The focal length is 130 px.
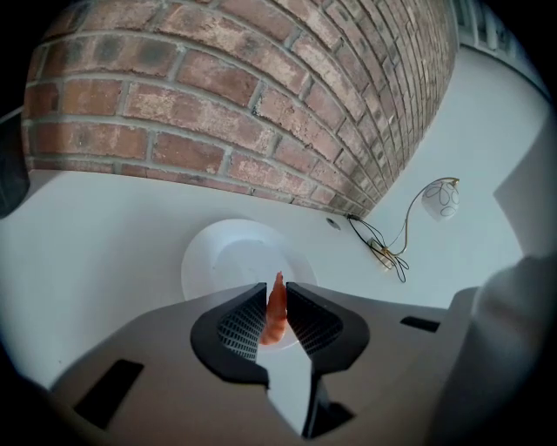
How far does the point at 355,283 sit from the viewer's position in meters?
0.24

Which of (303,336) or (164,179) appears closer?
(303,336)

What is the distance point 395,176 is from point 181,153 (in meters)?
0.96

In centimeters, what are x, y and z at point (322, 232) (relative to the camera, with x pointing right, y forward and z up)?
(11.5, 32.7, -2.8)

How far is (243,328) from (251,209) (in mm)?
197

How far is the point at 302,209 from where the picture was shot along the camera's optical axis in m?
0.37

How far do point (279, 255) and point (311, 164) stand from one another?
0.22m

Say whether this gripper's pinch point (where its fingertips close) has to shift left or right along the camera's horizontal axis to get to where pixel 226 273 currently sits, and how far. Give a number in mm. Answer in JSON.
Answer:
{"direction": "left", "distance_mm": 60}

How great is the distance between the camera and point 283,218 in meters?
0.28

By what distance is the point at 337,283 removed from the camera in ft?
0.69

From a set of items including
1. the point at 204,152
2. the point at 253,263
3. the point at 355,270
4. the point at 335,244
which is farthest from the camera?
the point at 335,244

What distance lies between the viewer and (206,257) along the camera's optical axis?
120mm

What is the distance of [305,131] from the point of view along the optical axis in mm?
224

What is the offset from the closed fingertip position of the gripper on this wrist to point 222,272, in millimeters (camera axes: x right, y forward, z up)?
(-64, 14, 1)

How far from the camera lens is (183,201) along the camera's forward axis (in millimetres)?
166

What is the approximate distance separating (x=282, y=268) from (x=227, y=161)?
19.1cm

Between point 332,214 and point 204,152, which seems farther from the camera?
point 332,214

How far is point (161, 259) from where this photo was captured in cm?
10.1

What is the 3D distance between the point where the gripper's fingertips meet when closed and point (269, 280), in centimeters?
4.4

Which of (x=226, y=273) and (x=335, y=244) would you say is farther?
(x=335, y=244)

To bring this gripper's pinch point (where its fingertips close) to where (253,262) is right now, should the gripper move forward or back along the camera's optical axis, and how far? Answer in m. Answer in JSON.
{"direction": "forward", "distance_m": 0.044}

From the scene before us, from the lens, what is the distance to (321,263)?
230mm

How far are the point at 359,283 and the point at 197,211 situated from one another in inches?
13.12

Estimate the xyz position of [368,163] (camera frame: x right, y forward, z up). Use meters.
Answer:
(0.323, 0.391, 0.206)

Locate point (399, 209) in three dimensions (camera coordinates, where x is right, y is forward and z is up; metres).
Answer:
(0.741, 0.628, 0.072)

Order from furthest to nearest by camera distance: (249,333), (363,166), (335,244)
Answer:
(363,166) → (335,244) → (249,333)

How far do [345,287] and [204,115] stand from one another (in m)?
0.36
